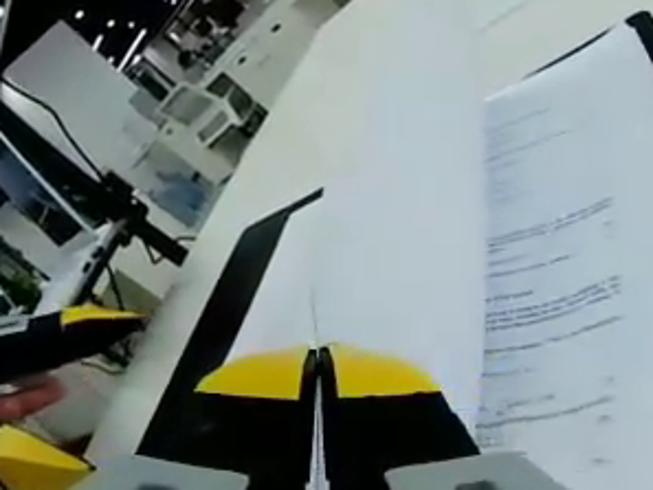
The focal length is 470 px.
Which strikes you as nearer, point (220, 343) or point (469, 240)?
point (469, 240)

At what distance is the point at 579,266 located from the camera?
18.4 centimetres

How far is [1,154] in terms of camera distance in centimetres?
53.5

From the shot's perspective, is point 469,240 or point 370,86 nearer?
point 469,240

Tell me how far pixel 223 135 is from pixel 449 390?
10.969 ft

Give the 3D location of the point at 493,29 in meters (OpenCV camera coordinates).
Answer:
(0.162, -0.197, 0.387)

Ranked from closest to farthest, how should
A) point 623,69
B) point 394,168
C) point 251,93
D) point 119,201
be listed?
1. point 623,69
2. point 394,168
3. point 119,201
4. point 251,93

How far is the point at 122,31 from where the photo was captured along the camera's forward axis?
4971mm

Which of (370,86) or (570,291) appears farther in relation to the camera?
(370,86)

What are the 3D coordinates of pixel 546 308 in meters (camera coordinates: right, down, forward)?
(0.094, 0.031, 0.186)

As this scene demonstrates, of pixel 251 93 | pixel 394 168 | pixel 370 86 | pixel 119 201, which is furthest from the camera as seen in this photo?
pixel 251 93

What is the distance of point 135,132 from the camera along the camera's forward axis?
4164 mm

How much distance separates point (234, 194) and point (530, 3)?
51.4cm

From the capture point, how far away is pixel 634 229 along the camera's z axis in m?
0.169

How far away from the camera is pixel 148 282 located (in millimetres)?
1977

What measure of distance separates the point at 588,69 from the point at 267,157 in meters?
0.531

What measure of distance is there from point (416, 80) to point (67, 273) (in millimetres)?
556

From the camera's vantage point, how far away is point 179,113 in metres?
3.260

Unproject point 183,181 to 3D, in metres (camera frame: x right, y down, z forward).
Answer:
(-1.307, -0.557, 4.095)

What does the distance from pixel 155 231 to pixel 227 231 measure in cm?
18.6

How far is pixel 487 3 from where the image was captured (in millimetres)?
431

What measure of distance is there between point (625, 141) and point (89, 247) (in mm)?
597

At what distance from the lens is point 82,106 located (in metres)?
3.986
